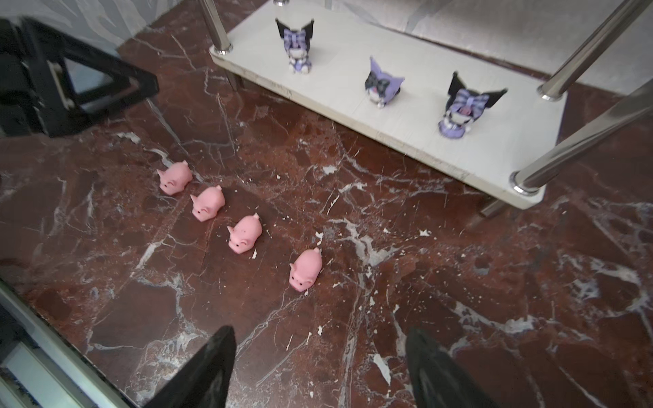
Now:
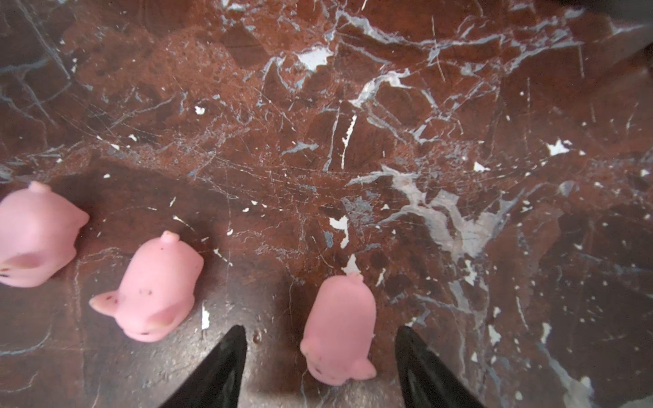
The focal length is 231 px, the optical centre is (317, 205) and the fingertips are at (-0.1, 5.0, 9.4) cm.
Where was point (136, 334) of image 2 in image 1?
[233, 245]
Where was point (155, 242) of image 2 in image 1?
[250, 216]
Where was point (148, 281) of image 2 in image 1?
[245, 227]
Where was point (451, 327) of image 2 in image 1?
[353, 292]
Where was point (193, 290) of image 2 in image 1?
[255, 240]
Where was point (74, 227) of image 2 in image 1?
[221, 205]
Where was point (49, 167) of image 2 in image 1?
[216, 181]
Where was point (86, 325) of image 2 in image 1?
[210, 242]
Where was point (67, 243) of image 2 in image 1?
[217, 210]
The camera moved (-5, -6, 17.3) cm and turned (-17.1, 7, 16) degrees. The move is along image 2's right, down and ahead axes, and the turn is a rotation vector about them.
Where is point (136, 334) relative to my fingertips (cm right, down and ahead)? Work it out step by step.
Same point in image 1: (233, 245)
Lens distortion: small
Corrected for the turn = (233, 245) rotated by (17.1, -7, -16) degrees = (207, 203)
Disparity in y = 203 - 334 = -131 px
Pixels from centre = 203 - 205 = -2 px
Depth = (focal length * move down - pixels from centre * move ahead) / disparity = (231 * (-6) - (-2) * 17.3) / (-131) = (-1386 - (-34.6)) / (-131) = -1351.4 / (-131) = 10.3 cm
Right of the camera ~ -8.1 cm
Down from the camera ~ 5.3 cm
From the fingertips = (right, down, depth) - fingertips = (-8.1, 5.3, 10.3) - (-0.1, 5.0, 9.4) = (-8.0, 0.3, 0.9) cm
Between the fingers? no
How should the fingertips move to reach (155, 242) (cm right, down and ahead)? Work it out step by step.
Same point in image 1: (250, 216)
Lens distortion: small
Corrected for the turn = (250, 216) rotated by (17.1, -7, -16) degrees = (213, 169)
Disparity in y = 169 - 242 = -73 px
Pixels from centre = 169 - 205 = -36 px
Depth = (focal length * move down - pixels from centre * move ahead) / disparity = (231 * (-6) - (-36) * 17.3) / (-73) = (-1386 - (-622.8)) / (-73) = -763.2 / (-73) = 10.5 cm
Right of the camera = (x - centre x) * depth / focal length = (155 - 317) * 10.5 / 231 = -7.4 cm
Down from the camera = (y - centre y) * depth / focal length = (242 - 205) * 10.5 / 231 = 1.7 cm
From the fingertips = (right, down, depth) - fingertips = (-7.4, 1.7, 10.5) - (-0.1, 5.0, 9.4) = (-7.3, -3.3, 1.1) cm
Between the fingers? no
